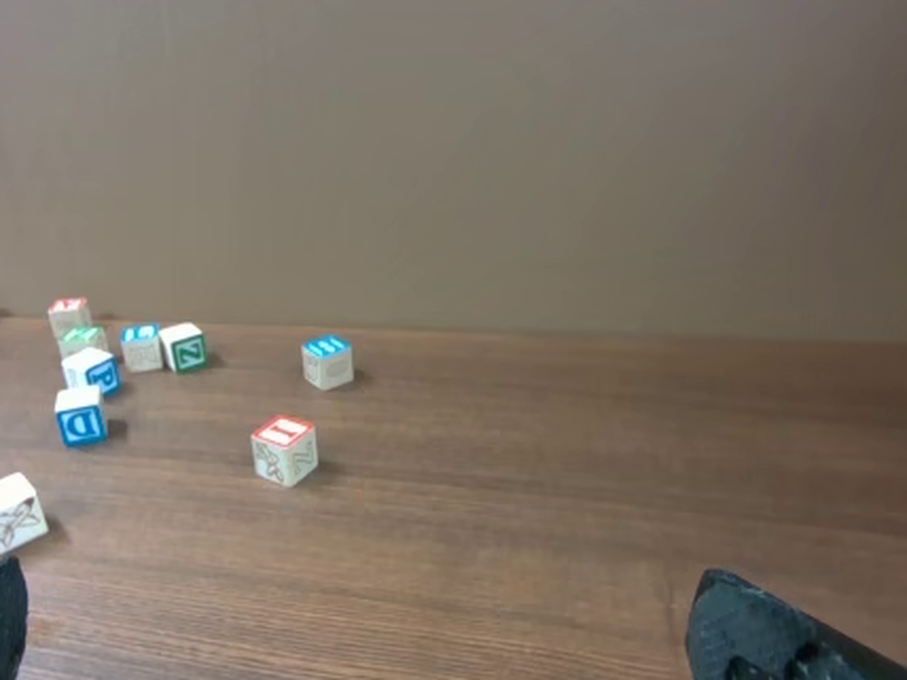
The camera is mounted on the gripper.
Does reaching the pale wooden cube at pixel 9,511 mean moving the hand left or right? Answer in JSON. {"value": "left"}
Advance the TCP 11 centimetres along its approach direction: would it remain short of the pale wooden cube at pixel 9,511? Answer in JSON. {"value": true}
